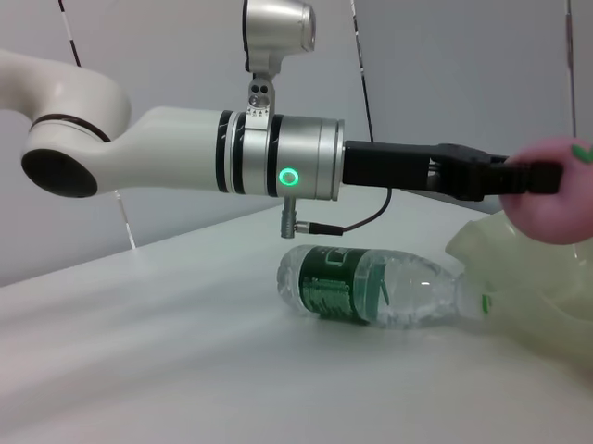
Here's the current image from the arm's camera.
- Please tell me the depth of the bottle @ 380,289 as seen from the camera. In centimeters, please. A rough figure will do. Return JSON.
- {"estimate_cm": 44}
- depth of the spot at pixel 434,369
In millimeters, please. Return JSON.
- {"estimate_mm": 396}
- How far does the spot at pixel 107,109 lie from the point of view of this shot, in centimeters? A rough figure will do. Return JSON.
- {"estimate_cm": 41}
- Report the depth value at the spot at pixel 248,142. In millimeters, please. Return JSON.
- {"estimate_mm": 360}
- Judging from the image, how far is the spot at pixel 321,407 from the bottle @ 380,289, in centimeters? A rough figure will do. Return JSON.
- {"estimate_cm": 10}
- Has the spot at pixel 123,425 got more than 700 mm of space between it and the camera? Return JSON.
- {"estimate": false}
